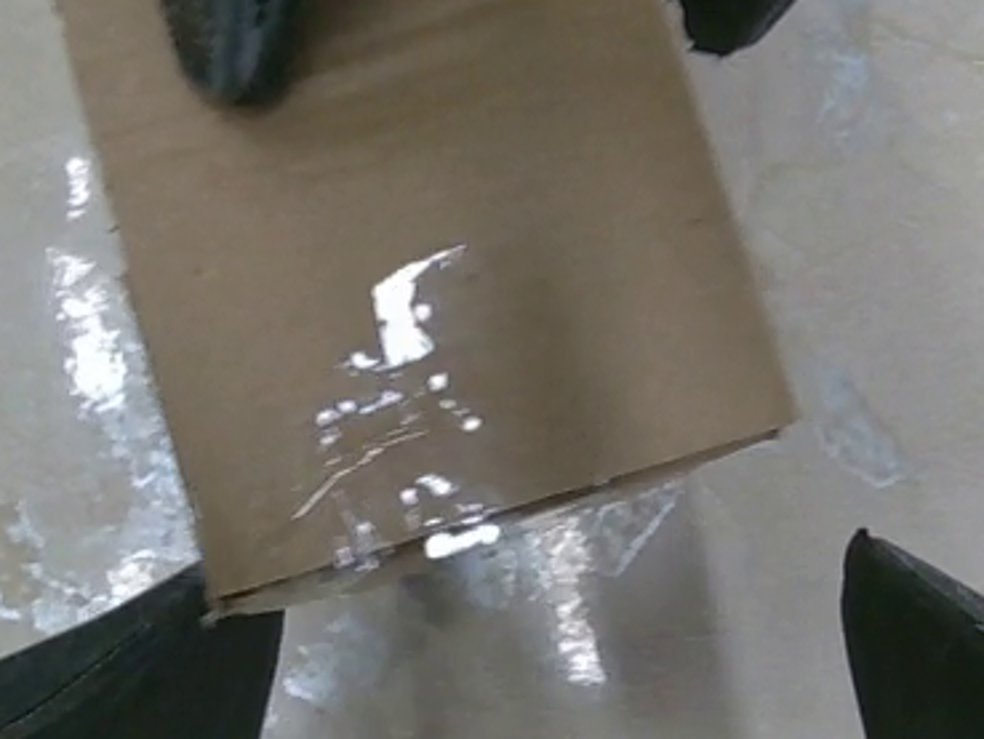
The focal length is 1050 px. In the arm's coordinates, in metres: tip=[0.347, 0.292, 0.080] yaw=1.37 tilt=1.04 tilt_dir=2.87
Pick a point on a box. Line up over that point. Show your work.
Box: pixel (444, 286)
Where the gripper would land: (518, 572)
Offset right in the image ≈ -0.017 m
Offset up in the image ≈ 0.025 m
Image right, in the arm's axes = (cos(yaw), sin(yaw)) = (cos(1.37), sin(1.37)) = (0.199, 0.980)
Image up, in the arm's axes = (-sin(yaw), cos(yaw)) = (-0.980, 0.199)
Move = offset right × image right + offset up × image up = -0.017 × (0.199, 0.980) + 0.025 × (-0.980, 0.199) = (-0.028, -0.012) m
New position = tip + move = (0.347, 0.292) + (-0.028, -0.012) = (0.319, 0.280) m
Distance to move = √((-0.028)² + (-0.012)²) = 0.030 m
Lined up before the move (within 0.02 m)? 0.030 ≥ 0.02, so no
